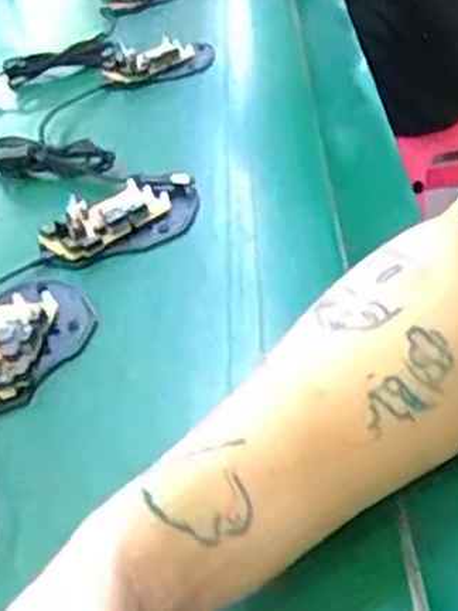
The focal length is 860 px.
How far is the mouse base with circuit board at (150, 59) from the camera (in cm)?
80.5
